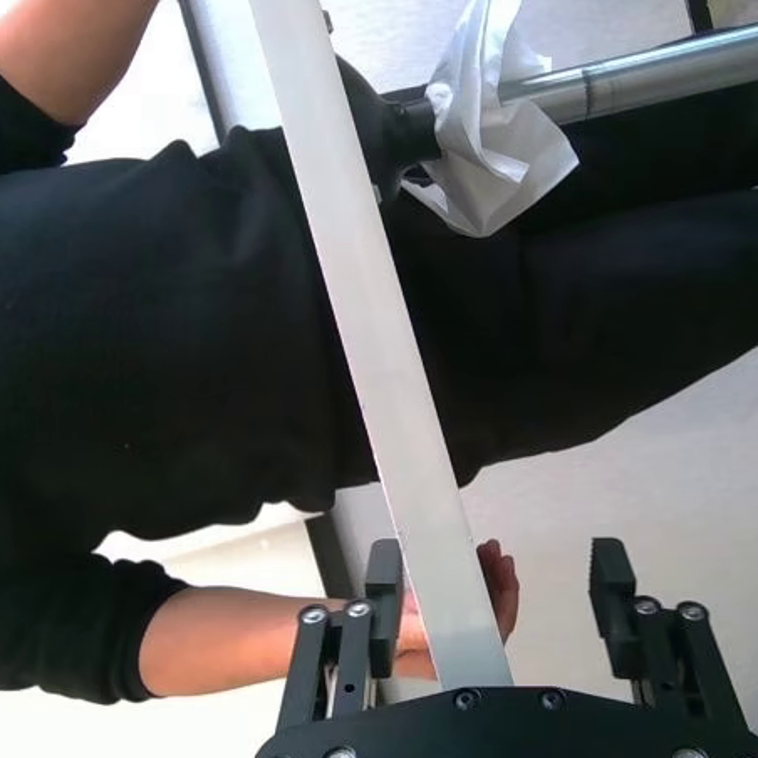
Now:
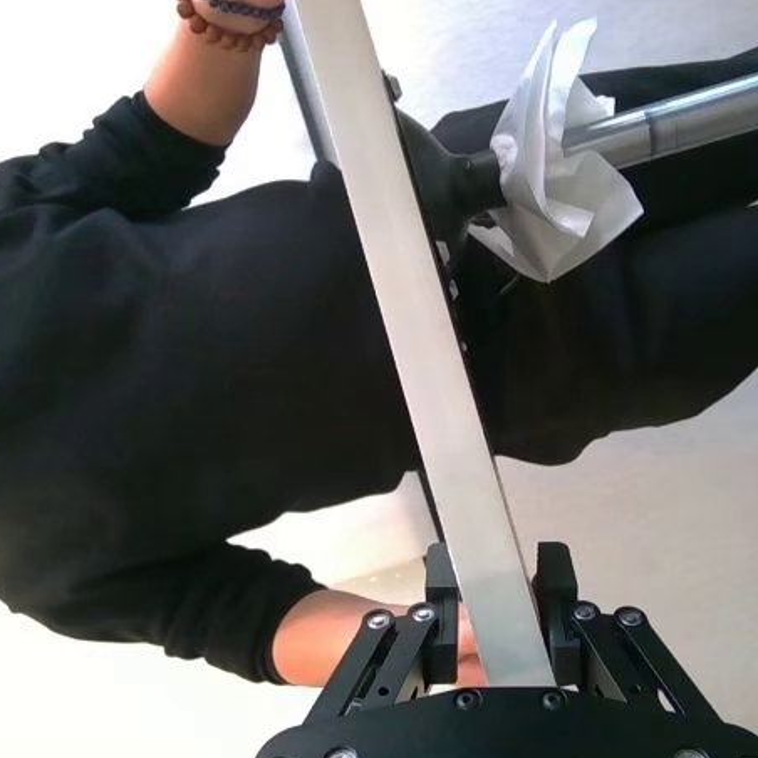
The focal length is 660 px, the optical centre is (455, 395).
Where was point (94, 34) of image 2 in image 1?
out of view
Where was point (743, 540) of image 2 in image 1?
[607, 509]
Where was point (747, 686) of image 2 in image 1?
[605, 644]
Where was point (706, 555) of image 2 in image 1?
[574, 522]
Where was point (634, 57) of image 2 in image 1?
hidden
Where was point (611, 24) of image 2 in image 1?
hidden
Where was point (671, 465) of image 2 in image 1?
hidden
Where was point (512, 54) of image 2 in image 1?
[411, 36]
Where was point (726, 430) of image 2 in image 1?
hidden
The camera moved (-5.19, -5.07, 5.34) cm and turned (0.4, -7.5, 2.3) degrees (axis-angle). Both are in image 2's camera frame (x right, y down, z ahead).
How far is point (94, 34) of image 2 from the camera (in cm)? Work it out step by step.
Match in image 1: out of view, so can't triangulate
Depth by eye ≈ 121.8 cm
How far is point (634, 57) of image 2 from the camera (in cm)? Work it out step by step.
Match in image 1: hidden, so can't triangulate
Depth by eye ≈ 119.1 cm
